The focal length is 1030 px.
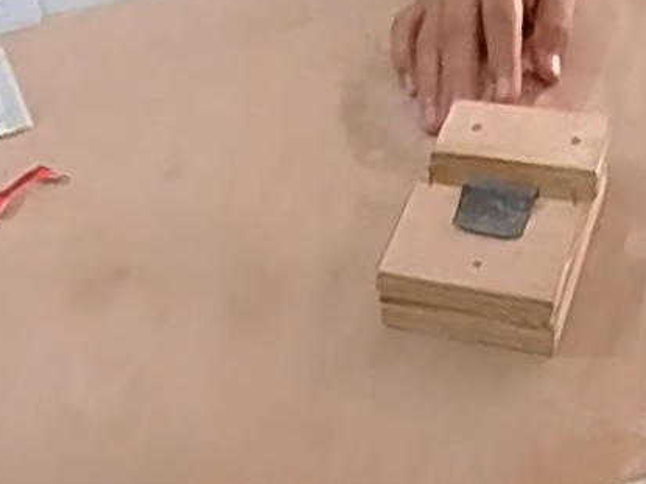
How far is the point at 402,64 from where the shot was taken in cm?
59.1

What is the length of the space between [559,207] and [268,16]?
29.3 cm

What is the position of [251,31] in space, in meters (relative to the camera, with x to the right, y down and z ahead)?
(-0.043, -0.130, 0.658)

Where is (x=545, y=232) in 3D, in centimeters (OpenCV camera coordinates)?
(9.5, -0.4, 43.5)

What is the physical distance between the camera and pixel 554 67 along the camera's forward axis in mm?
575

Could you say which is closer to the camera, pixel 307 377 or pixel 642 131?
pixel 307 377

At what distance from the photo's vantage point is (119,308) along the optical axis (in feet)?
1.59

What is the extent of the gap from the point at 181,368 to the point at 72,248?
10.5 centimetres

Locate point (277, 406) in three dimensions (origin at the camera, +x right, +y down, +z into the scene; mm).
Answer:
(-18, 66, 425)

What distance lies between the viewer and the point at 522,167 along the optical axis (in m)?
0.47

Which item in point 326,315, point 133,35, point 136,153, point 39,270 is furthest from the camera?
point 133,35

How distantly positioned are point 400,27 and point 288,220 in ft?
0.49

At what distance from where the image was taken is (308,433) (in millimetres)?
412

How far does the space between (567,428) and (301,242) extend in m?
0.17

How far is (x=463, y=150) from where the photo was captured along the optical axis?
0.48m

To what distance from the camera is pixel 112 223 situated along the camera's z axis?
0.53 m

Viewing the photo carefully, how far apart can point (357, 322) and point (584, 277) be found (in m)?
0.10

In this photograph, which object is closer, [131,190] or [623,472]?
[623,472]

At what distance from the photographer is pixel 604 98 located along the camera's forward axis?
0.56m

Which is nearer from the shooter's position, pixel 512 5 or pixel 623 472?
pixel 623 472

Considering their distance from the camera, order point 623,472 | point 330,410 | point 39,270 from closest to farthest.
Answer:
point 623,472, point 330,410, point 39,270

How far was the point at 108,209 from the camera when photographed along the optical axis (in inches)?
21.50

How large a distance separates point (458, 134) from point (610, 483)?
0.621ft
